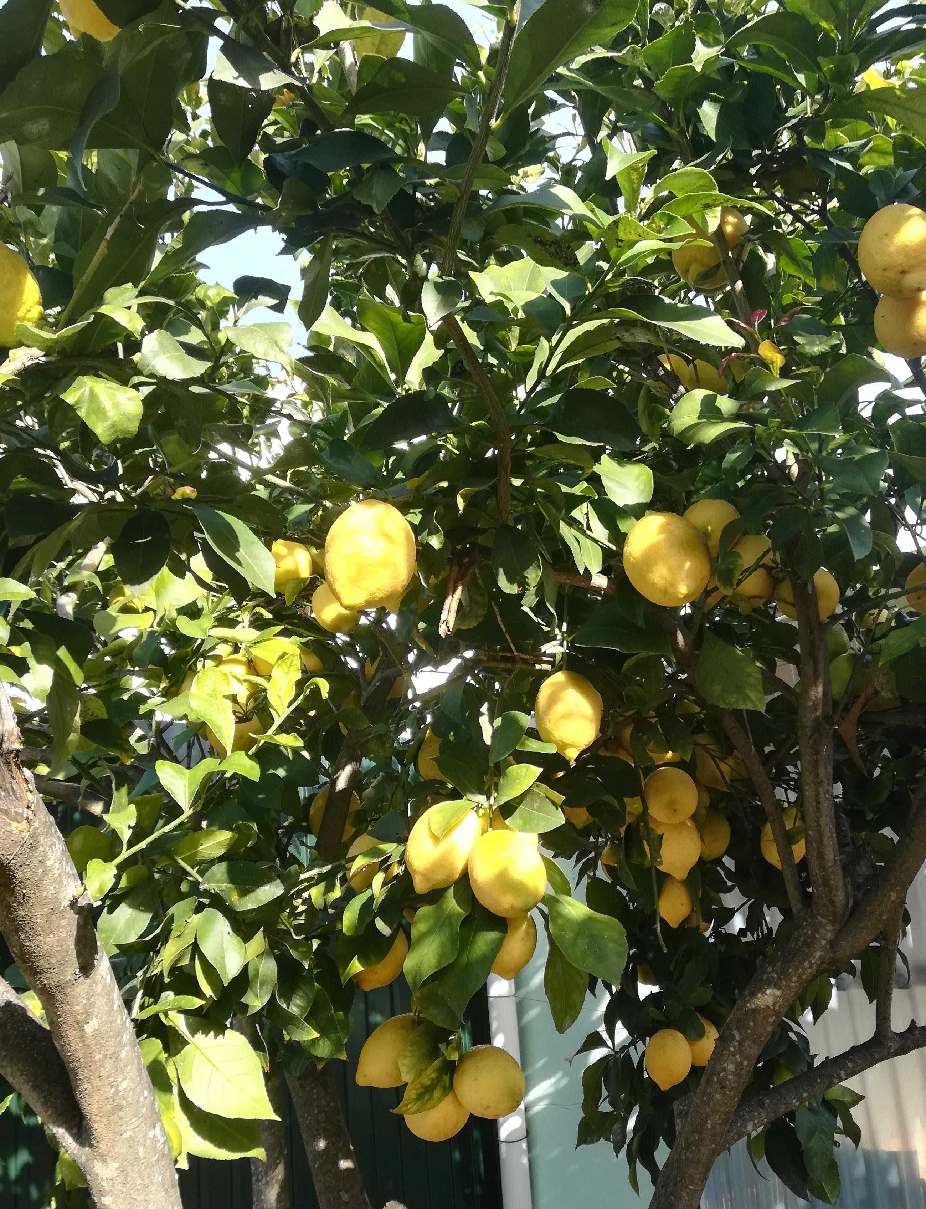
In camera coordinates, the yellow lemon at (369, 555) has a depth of one hundred nine centimetres.
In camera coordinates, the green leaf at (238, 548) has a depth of one hundred ten centimetres.
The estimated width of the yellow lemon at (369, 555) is seven centimetres.
